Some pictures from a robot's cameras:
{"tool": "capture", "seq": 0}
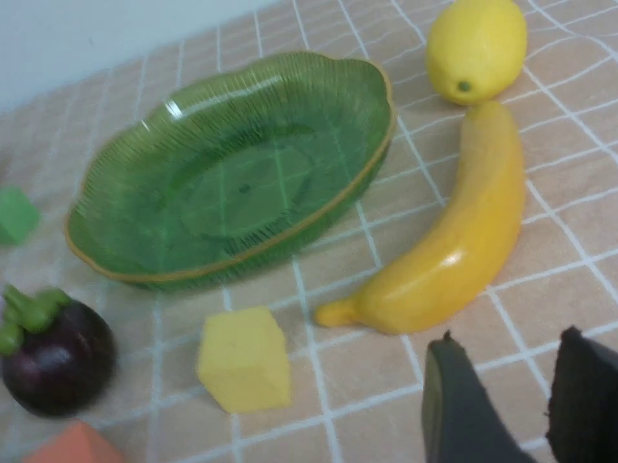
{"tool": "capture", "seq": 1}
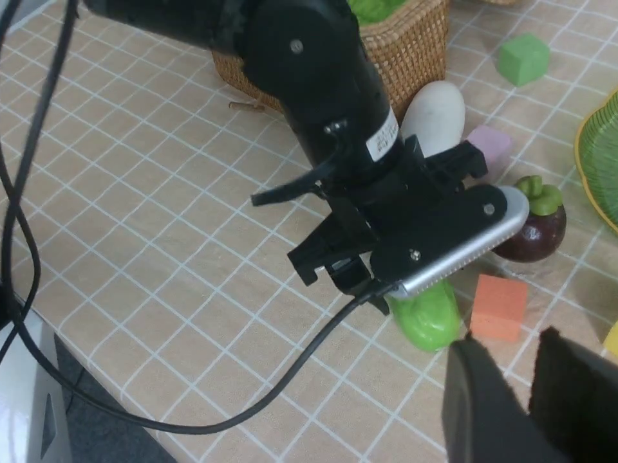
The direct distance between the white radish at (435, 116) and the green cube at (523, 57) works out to 13 centimeters.
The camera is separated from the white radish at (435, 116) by 55 centimeters.
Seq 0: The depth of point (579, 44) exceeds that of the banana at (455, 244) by 15 centimeters.
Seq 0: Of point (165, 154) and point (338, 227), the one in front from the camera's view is point (338, 227).
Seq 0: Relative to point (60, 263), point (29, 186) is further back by 12 centimeters.
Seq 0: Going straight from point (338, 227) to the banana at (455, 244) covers 10 centimeters.
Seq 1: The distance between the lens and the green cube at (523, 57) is 61 centimeters.
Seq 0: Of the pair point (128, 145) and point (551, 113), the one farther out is point (128, 145).
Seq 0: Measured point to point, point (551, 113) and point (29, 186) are 48 centimeters apart.
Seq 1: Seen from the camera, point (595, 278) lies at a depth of 49 centimeters.
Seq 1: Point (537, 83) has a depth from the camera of 63 centimeters.
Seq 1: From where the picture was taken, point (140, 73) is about 76 centimeters away.
